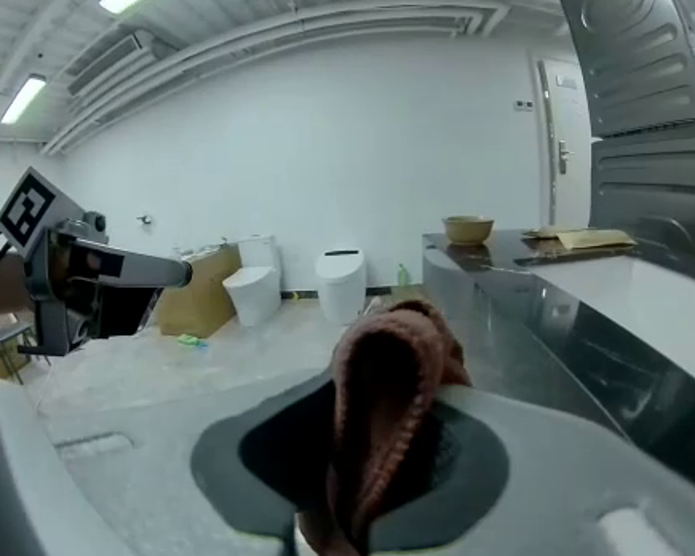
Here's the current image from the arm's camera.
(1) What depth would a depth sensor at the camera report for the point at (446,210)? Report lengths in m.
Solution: 2.15m
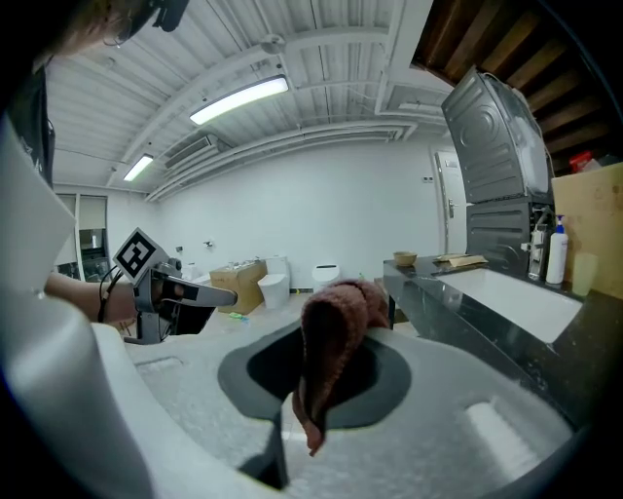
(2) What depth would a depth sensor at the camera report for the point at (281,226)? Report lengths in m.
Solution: 2.54m
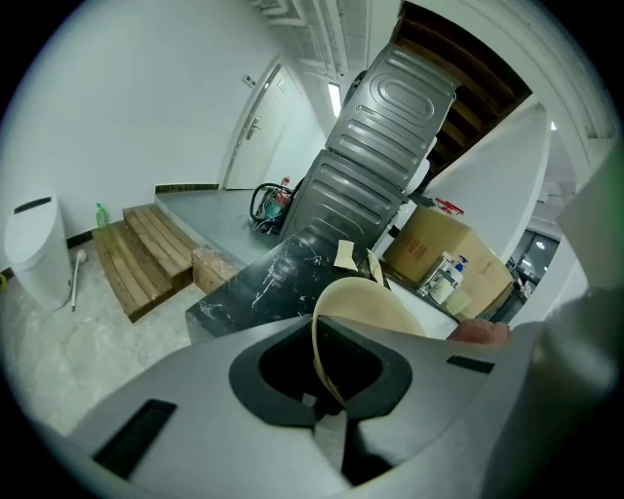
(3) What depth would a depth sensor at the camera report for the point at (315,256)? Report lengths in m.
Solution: 0.30m
